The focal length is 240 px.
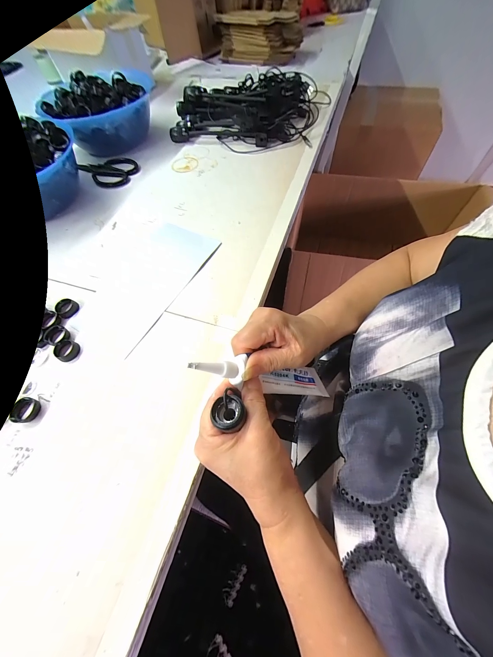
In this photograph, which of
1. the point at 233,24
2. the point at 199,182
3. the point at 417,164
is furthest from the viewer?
the point at 417,164

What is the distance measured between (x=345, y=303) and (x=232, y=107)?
1.845 feet

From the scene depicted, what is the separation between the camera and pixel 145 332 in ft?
1.12

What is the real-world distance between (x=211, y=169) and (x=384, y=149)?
3.411ft

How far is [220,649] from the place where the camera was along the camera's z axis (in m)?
0.49

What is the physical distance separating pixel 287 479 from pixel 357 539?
57 millimetres

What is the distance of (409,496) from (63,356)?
38.6cm

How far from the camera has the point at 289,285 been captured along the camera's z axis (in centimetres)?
78.9

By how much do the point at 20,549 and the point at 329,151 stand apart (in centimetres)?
123.2

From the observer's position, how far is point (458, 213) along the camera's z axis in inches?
36.75

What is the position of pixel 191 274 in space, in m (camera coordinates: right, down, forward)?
(-0.086, -0.085, 0.381)

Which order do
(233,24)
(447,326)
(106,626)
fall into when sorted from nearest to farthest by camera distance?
(447,326) < (106,626) < (233,24)

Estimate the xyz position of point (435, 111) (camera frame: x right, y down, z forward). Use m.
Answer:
(0.835, -0.958, 1.073)

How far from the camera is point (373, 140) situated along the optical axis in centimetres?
107.2

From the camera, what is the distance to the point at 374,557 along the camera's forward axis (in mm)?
152

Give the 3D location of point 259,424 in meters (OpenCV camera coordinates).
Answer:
(0.010, 0.075, 0.190)

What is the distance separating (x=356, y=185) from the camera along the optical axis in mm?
912

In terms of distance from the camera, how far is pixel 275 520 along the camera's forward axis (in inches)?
7.01

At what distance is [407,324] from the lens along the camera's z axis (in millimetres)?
221

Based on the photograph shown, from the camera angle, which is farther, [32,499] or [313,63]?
[313,63]

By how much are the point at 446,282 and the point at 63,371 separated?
0.43 metres

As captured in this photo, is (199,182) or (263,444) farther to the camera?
(199,182)

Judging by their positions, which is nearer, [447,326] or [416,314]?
[447,326]
